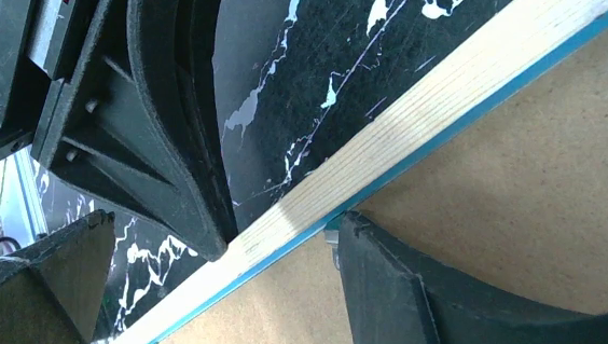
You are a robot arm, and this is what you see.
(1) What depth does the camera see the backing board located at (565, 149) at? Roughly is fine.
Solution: 12 cm
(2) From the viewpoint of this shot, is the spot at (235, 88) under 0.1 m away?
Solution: no
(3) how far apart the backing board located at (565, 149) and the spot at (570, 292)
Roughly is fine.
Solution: 3 cm
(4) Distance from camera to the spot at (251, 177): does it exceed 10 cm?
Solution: yes
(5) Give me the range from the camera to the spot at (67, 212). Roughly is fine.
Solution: 43 cm
